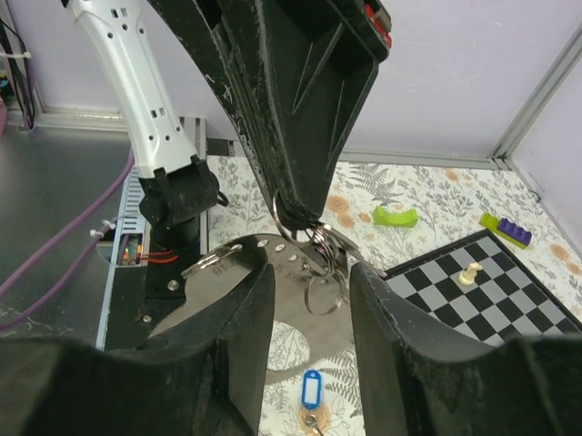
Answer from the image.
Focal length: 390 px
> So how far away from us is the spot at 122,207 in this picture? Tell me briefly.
Somewhere near 61.3 cm.
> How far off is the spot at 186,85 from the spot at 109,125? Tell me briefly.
Estimated: 15.8 cm.
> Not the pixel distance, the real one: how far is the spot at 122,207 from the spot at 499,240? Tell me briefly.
About 64.2 cm, straight-line.
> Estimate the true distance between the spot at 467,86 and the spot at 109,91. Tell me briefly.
Approximately 70.8 cm.
